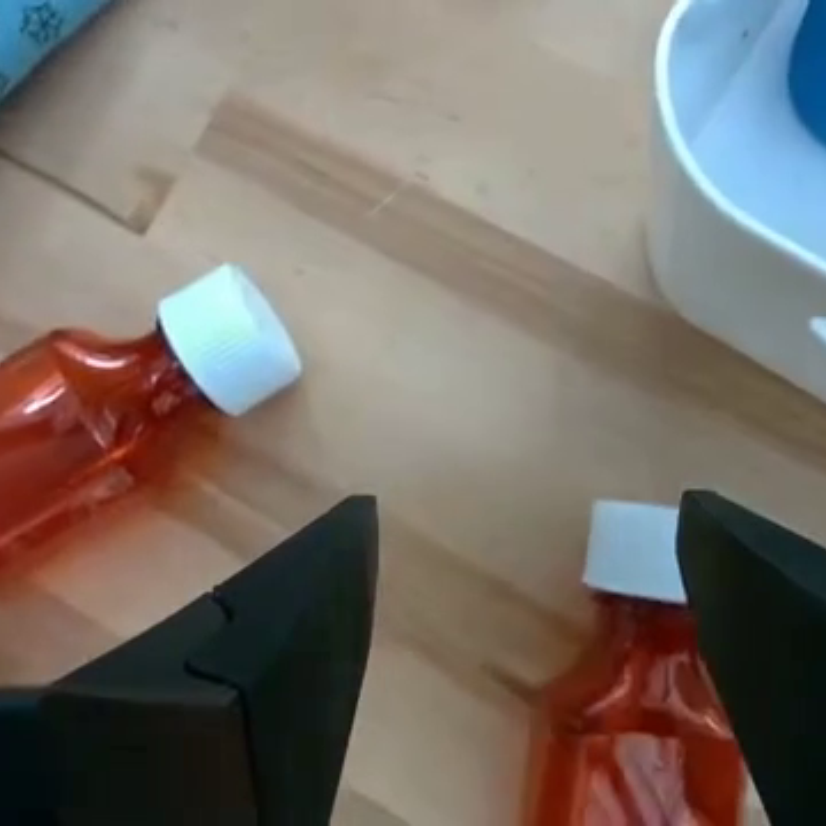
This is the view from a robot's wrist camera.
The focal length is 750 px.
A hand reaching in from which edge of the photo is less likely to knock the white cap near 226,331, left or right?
Right
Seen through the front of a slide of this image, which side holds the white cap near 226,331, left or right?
Left
